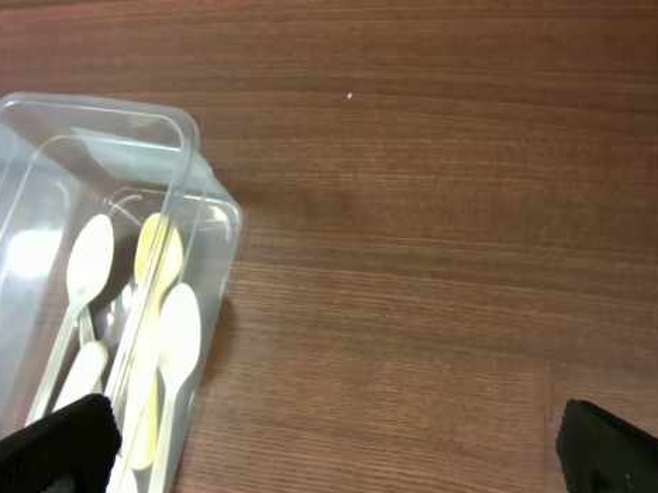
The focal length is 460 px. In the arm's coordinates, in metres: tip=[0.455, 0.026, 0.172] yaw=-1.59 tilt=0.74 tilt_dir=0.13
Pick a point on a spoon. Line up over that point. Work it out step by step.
Spoon: pixel (95, 244)
Where the gripper would land: (379, 401)
Offset right in the image ~ -0.188 m
Offset up in the image ~ 0.097 m
Image right, in the arm's axes = (cos(yaw), sin(yaw)) = (cos(-1.59), sin(-1.59)) = (-0.019, -1.000)
Image up, in the arm's axes = (-sin(yaw), cos(yaw)) = (1.000, -0.019)
Move = offset right * image right + offset up * image up = -0.188 * (-0.019, -1.000) + 0.097 * (1.000, -0.019) = (0.101, 0.186) m
New position = tip + move = (0.455, 0.026) + (0.101, 0.186) = (0.556, 0.212) m
Distance to move = sqrt(0.101**2 + 0.186**2) = 0.212 m
Lined up before moving (within 0.02 m)? 0.212 >= 0.02, so no
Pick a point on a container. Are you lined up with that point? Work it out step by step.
Container: pixel (73, 159)
Where the gripper would land: (379, 401)
Offset right in the image ~ -0.196 m
Offset up in the image ~ 0.149 m
Image right, in the arm's axes = (cos(yaw), sin(yaw)) = (cos(-1.59), sin(-1.59)) = (-0.019, -1.000)
Image up, in the arm's axes = (-sin(yaw), cos(yaw)) = (1.000, -0.019)
Move = offset right * image right + offset up * image up = -0.196 * (-0.019, -1.000) + 0.149 * (1.000, -0.019) = (0.153, 0.193) m
New position = tip + move = (0.455, 0.026) + (0.153, 0.193) = (0.608, 0.219) m
Distance to move = sqrt(0.153**2 + 0.193**2) = 0.246 m
Lined up (within 0.02 m)? 0.246 >= 0.02, so no
